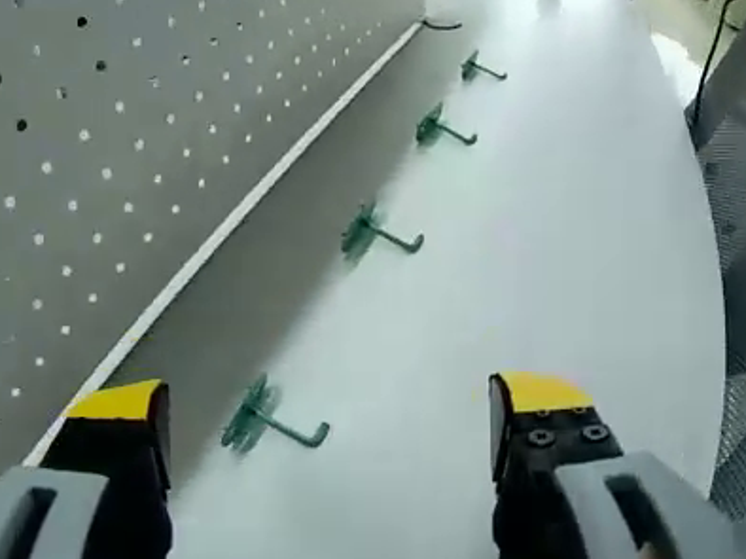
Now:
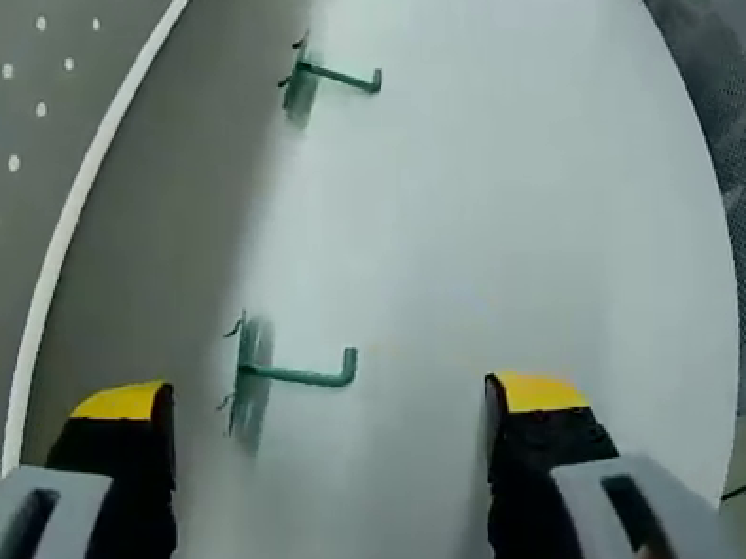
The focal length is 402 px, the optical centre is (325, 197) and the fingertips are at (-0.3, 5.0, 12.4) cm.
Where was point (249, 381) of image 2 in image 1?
[250, 421]
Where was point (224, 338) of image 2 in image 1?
[243, 391]
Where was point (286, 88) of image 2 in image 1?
[347, 238]
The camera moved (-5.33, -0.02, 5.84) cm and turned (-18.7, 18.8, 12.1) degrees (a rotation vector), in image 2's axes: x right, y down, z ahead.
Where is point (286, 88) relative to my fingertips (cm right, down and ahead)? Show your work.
Match in image 1: (347, 238)
Lens distortion: small
With the camera's turn undone = (347, 238) rotated by (18.7, -18.8, -12.1) degrees = (205, 113)
Shift in x = 205 - 286 = -81 px
Pixels from centre = 205 - 325 = -120 px
Depth = (focal length · move right - pixels from centre · move ahead) / shift = (402 · (-5.33) - (-120) · 5.84) / (-81) = (-2142.66 - (-700.8)) / (-81) = -1441.86 / (-81) = 17.8 cm
Right of the camera ≈ -1.8 cm
Down from the camera ≈ -5.0 cm
From the fingertips = (right, down, depth) - fingertips = (-1.8, -5.0, 17.8) - (-0.3, 5.0, 12.4) = (-1.5, -10.0, 5.4) cm
Between the fingers? no
